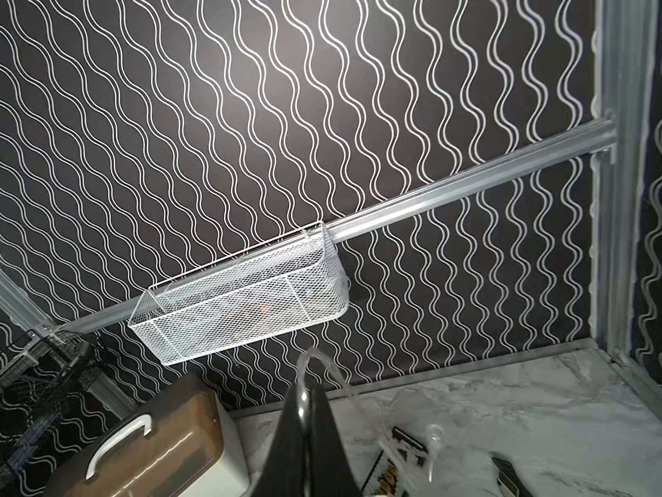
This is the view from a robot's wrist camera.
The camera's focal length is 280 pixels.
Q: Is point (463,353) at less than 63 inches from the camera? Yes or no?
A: yes
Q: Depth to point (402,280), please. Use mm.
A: Depth: 588 millimeters.
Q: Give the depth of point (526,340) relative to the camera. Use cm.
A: Roughly 63.1 centimeters.
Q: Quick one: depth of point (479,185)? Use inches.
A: 17.7 inches from the camera.
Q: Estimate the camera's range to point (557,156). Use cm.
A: Roughly 43.2 centimeters from the viewpoint.
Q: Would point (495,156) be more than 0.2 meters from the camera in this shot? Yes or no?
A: yes
